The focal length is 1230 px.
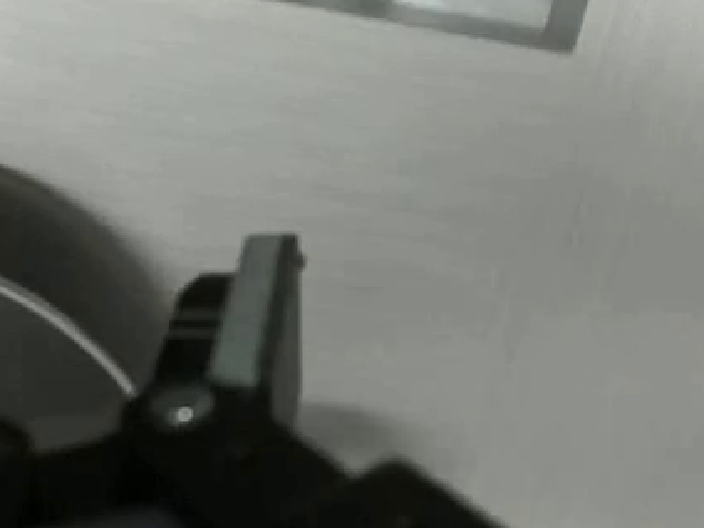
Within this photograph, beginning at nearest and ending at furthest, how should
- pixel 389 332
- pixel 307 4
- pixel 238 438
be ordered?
pixel 238 438 < pixel 307 4 < pixel 389 332

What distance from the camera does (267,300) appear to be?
140mm

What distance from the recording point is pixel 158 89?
1.625 ft

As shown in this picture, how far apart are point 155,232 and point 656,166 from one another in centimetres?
22.0

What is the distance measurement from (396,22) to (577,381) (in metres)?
0.20

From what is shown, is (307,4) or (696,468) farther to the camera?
(696,468)

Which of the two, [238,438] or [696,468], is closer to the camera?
[238,438]

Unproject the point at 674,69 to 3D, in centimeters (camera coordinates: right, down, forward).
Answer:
(13.9, -8.4, 51.9)

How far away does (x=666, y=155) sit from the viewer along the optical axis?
53.7 cm

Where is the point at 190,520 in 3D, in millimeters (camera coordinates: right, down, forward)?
(-14, 22, 108)

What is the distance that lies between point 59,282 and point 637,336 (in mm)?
278

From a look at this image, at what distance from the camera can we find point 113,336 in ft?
1.43

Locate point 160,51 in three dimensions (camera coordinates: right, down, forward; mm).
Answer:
(-76, -85, 488)

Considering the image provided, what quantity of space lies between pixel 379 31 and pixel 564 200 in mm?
116

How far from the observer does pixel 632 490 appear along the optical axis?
2.039 feet

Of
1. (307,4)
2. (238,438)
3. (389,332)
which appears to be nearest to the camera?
(238,438)

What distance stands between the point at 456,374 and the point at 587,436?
3.07 inches

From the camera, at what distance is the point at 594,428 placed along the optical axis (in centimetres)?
60.1

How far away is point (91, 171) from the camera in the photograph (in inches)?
19.99

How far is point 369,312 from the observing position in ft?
1.82

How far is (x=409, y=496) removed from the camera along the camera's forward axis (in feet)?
0.32

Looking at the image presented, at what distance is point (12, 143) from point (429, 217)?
0.18 m
